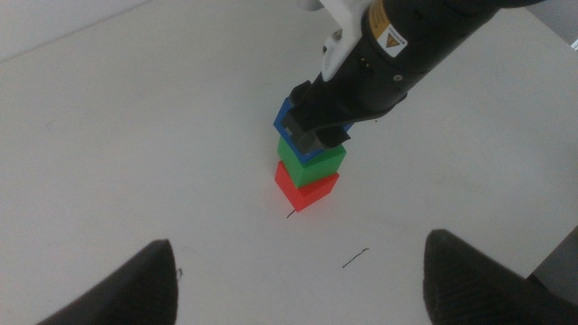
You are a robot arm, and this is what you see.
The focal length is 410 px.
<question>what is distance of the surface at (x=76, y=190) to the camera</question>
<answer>Estimated at 46.8cm.</answer>
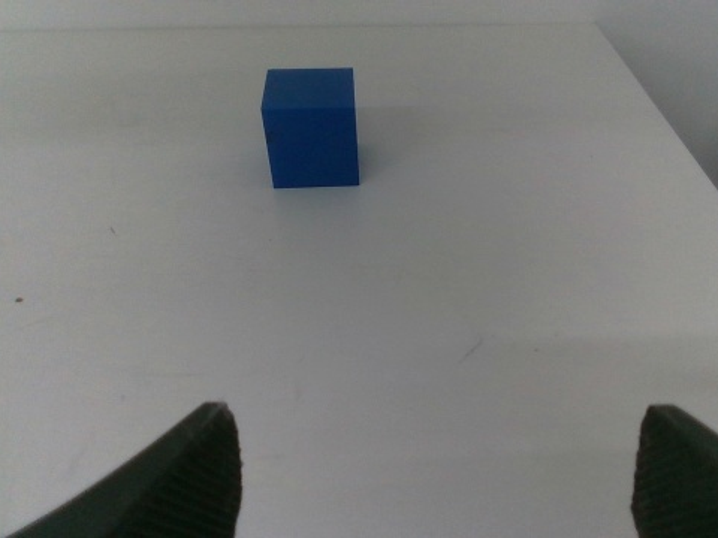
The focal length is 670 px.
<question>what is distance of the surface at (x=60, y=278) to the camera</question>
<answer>Estimated at 33.9cm.</answer>
